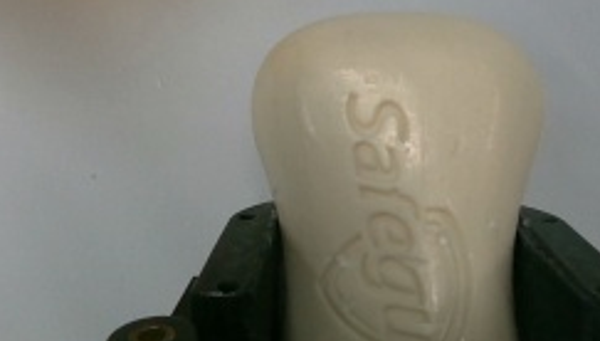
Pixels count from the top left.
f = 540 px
Question: Estimate the distance from the camera to point <20, 171>.
Answer: 14.7 cm.

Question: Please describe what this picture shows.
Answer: The picture shows a cream bar of soap with embossed lettering positioned between two dark gripper jaws, against a plain greyish-white background.

Question: Tell me the distance between point <514, 226> and the cream soap bar located at <398, 248>.
Answer: 2.2 cm.

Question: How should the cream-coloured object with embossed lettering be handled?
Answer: Grip it firmly but gently by its narrower middle, as its smooth surface may become slippery if wet.

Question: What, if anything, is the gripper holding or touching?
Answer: A cream bar of soap

